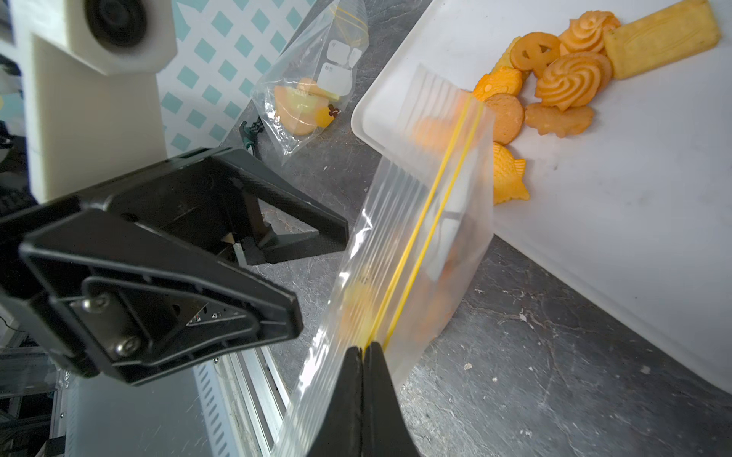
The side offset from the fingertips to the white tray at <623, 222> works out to 0.181 m right.
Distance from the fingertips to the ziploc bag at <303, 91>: 0.305 m.
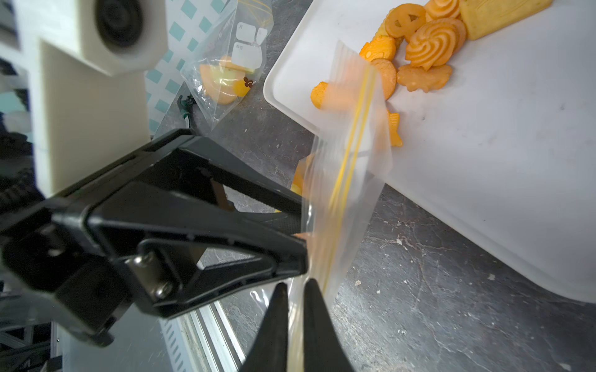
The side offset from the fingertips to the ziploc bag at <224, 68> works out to 0.103 m left.
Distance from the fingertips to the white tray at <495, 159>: 0.193 m.
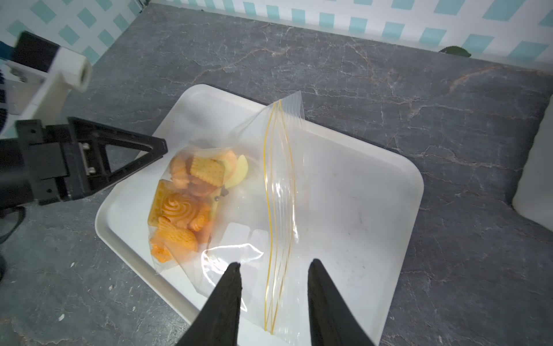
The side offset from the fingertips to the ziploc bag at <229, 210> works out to 0.058 m left.
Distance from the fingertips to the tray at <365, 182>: 0.194 m.
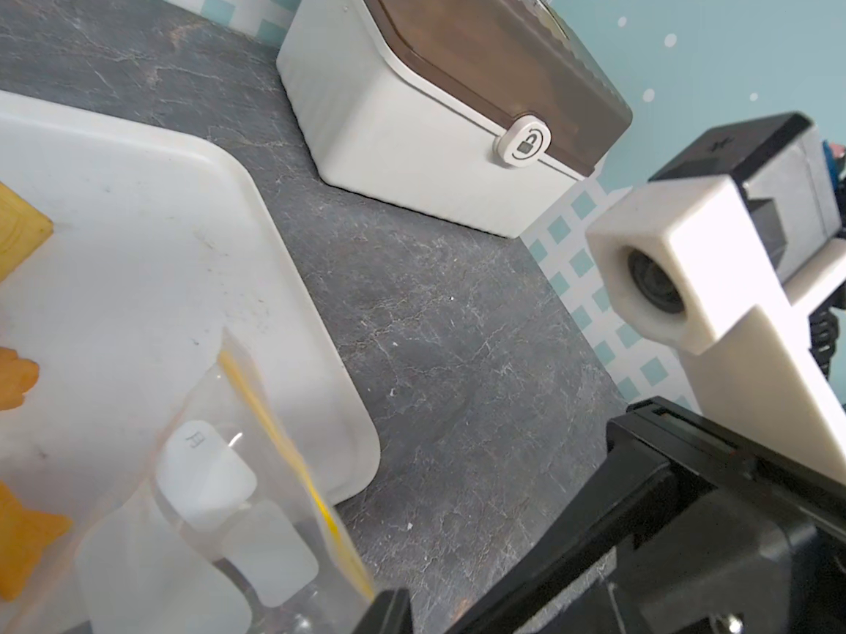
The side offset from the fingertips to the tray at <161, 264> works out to 0.200 m left.
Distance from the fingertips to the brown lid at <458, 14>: 0.397 m.
